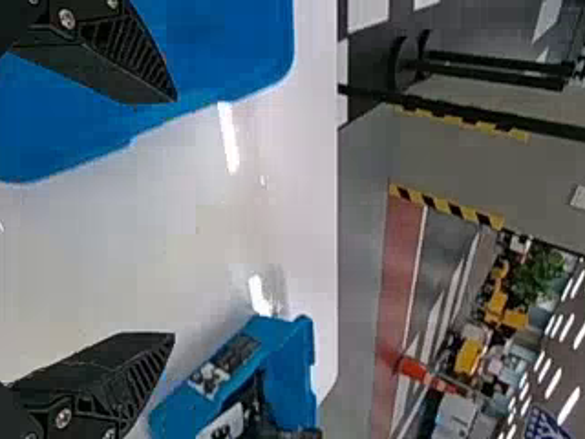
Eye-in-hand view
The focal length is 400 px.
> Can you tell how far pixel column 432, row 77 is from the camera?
~266 cm
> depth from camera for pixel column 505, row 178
~223 cm
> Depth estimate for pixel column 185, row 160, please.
~38 cm
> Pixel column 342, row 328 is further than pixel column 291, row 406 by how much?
~243 cm
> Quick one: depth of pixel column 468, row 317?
~893 cm
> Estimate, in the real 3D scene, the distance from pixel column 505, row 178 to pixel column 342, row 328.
~163 cm
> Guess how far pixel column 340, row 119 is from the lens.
~202 cm
